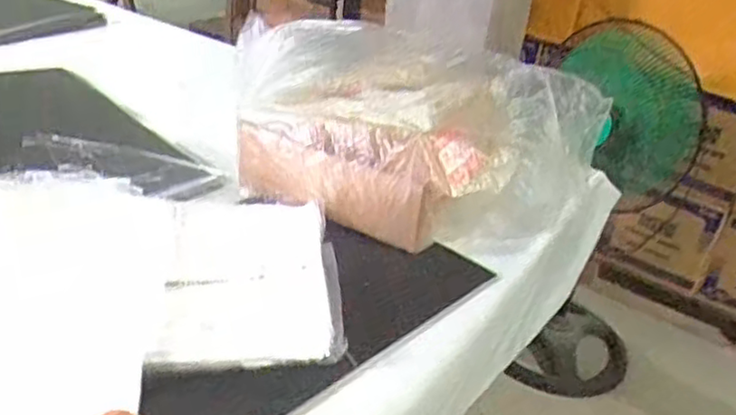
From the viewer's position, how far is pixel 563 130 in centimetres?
72.9

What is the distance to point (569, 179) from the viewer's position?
720mm

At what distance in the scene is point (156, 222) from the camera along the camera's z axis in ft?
2.07

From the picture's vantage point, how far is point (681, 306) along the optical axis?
188.3cm

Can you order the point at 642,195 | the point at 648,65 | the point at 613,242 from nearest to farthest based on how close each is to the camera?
the point at 648,65
the point at 642,195
the point at 613,242

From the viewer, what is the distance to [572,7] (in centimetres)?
165.1

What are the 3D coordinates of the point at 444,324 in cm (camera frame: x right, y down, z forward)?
(6.6, 10.1, 60.0)

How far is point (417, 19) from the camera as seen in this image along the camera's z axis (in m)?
1.48

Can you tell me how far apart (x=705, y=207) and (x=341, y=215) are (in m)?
1.31

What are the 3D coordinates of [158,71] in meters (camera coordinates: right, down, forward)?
(-0.315, -0.205, 1.045)

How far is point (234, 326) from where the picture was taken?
20.84 inches

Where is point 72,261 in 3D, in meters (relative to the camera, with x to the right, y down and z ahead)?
(-0.247, 0.045, 0.579)

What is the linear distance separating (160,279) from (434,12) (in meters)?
1.04

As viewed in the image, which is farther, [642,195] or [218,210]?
[642,195]

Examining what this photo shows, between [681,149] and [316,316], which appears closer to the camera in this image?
[316,316]

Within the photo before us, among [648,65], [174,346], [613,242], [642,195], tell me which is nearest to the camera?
[174,346]

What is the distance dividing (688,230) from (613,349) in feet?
1.44

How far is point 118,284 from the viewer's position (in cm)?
55.8

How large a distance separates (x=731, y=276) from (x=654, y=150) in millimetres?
540

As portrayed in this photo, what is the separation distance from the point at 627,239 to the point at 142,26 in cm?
125.8

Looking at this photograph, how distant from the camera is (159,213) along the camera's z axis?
63.8cm

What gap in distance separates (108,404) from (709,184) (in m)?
1.54

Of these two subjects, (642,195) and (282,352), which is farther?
(642,195)
